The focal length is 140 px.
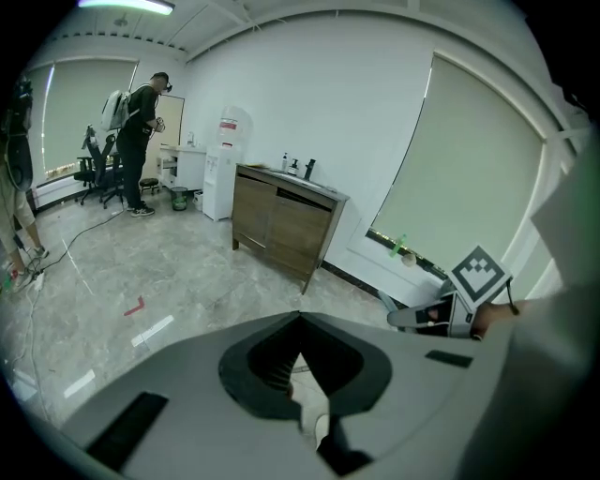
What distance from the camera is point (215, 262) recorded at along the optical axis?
1075 mm

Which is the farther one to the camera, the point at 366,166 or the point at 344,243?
the point at 344,243

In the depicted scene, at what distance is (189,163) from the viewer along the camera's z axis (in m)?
1.512

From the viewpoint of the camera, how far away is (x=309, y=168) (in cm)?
111.2

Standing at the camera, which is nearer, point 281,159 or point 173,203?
point 281,159

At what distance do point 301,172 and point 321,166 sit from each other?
7.63 inches

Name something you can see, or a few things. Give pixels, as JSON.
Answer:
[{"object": "person", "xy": [141, 141]}]

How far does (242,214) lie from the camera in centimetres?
106.7

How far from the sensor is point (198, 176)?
5.617 feet

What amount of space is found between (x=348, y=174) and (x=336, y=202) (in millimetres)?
508

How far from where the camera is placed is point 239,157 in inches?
56.15

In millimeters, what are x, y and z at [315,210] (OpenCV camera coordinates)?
(92, -179, 794)

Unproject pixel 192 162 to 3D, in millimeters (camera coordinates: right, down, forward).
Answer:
(-1470, -1094, 1534)

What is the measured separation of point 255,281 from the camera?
1.059m

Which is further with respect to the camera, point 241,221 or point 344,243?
point 344,243

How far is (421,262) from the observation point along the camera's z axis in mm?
1170

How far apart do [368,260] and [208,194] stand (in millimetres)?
1909

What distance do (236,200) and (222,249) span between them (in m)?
0.504
